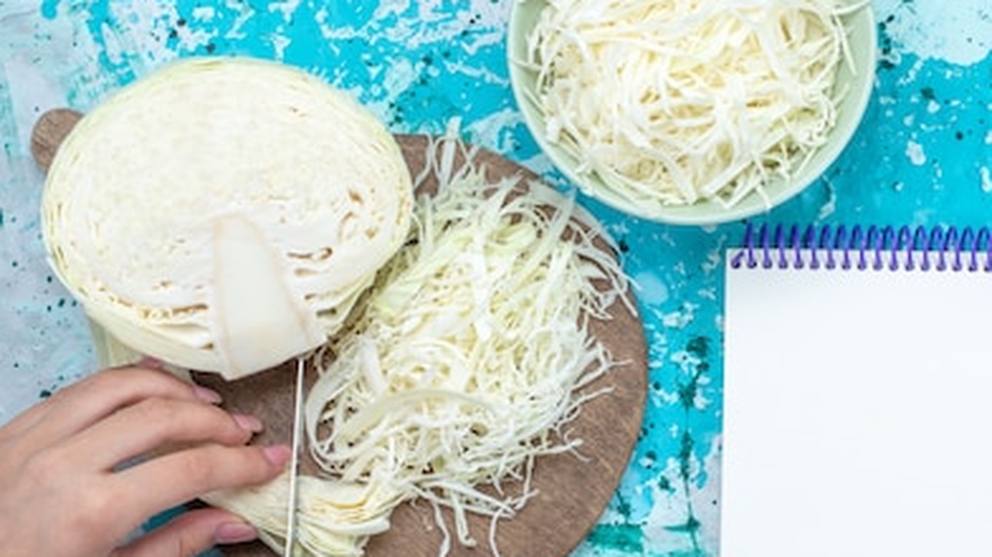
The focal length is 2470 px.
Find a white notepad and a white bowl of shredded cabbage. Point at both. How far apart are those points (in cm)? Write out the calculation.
White notepad: pixel (894, 497), depth ≈ 106.4 cm
White bowl of shredded cabbage: pixel (692, 44), depth ≈ 99.0 cm
Difference across the image ≈ 20.7 cm
Depth difference = 106.4 − 99.0 = 7.4 cm
Straight-line distance = √(difference across the image² + depth difference²) = √(20.7² + 7.4²) = 22.0 cm
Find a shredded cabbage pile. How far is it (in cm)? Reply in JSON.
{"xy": [454, 368], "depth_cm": 101.6}
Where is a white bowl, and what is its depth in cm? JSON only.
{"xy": [841, 87], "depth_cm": 101.8}
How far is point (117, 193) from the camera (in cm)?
96.8
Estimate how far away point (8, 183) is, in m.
1.083
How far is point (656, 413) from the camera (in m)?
1.071
